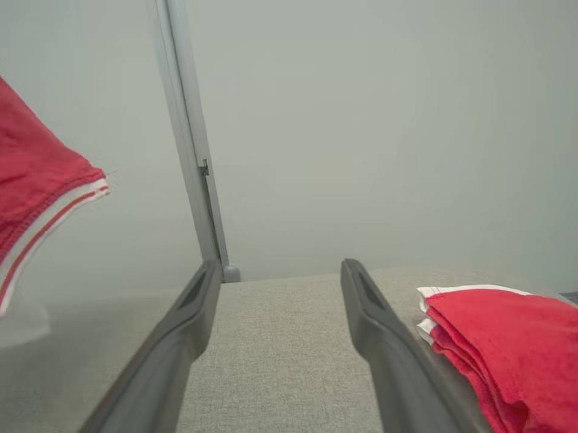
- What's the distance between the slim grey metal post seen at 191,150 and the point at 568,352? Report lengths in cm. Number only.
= 64.1
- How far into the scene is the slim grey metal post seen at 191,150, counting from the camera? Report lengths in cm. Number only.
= 63.9
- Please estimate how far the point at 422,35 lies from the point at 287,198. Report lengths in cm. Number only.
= 40.1
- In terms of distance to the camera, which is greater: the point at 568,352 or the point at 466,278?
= point at 466,278
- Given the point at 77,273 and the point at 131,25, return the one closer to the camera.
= point at 131,25
